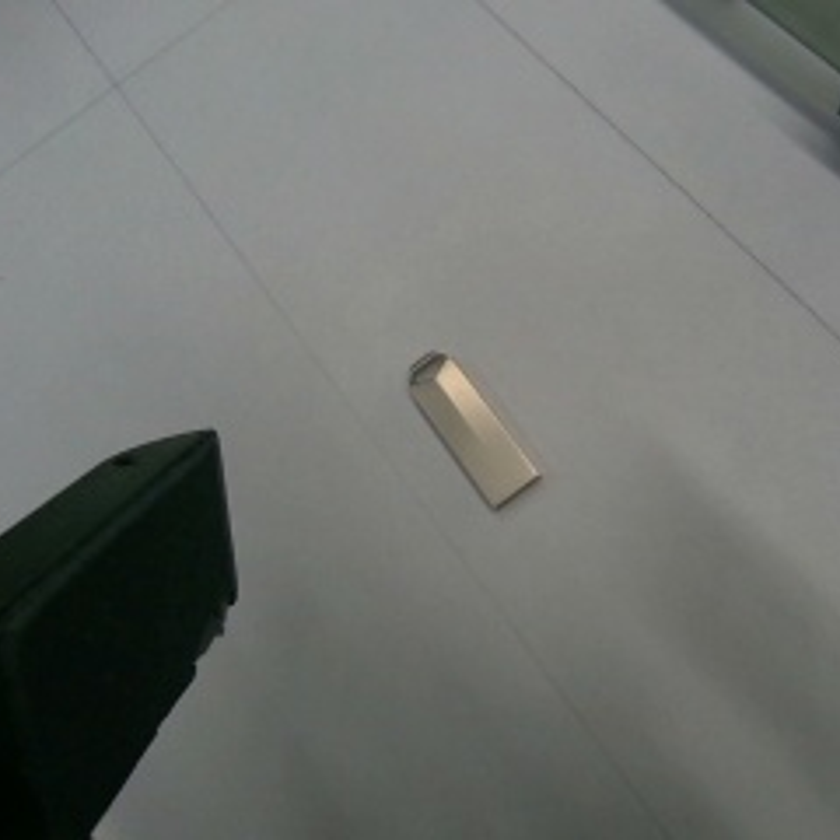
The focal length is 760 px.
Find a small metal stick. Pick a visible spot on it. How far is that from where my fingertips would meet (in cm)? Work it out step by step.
Where the fingertips would meet: pixel (590, 463), depth ≈ 11.2 cm
Small metal stick: pixel (474, 432), depth ≈ 17.0 cm
Forward = object depth - fingertip depth = 17.0 - 11.2 = 5.8 cm
Right of the fingertips ≈ -2.1 cm
Down from the fingertips ≈ -0.4 cm
Distance = sqrt(forward^2 + right^2 + down^2) = sqrt(5.8^2 + (-2.1)^2 + (-0.4)^2) = 6.2 cm
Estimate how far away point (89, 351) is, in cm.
19.4
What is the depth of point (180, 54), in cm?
21.7
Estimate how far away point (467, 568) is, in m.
0.16
